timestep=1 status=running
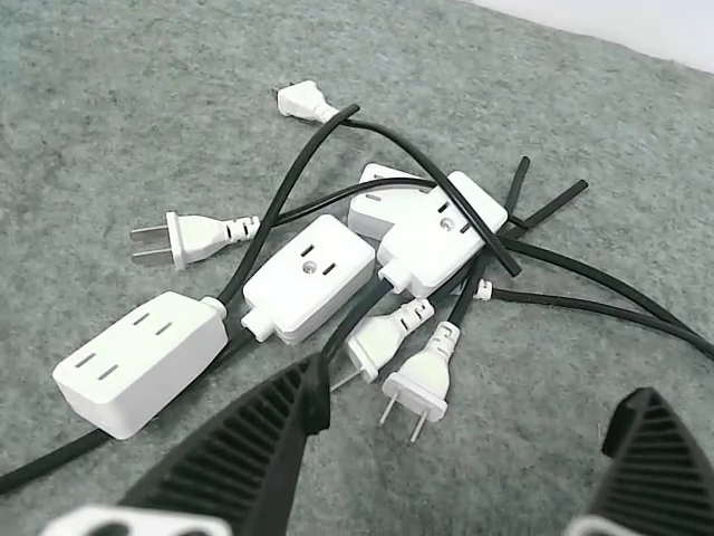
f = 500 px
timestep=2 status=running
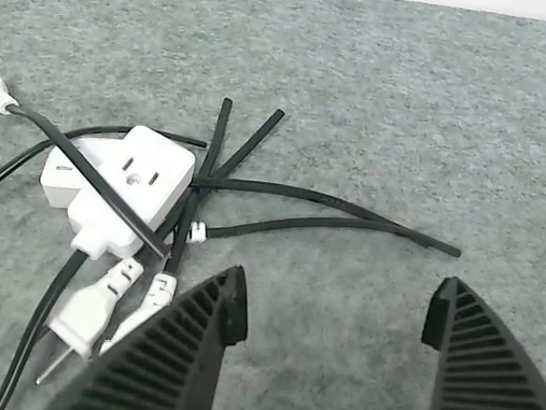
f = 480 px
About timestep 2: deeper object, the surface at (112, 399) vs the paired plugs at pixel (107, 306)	the paired plugs at pixel (107, 306)
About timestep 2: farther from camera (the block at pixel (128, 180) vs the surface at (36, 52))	the surface at (36, 52)
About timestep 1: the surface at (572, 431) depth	20 centimetres
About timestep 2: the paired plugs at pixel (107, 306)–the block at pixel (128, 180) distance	5 centimetres
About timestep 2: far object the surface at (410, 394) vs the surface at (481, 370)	the surface at (410, 394)
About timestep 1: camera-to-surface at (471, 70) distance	34 centimetres
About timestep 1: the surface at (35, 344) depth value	19 centimetres
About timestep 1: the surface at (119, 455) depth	17 centimetres
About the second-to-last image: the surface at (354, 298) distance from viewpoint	22 centimetres
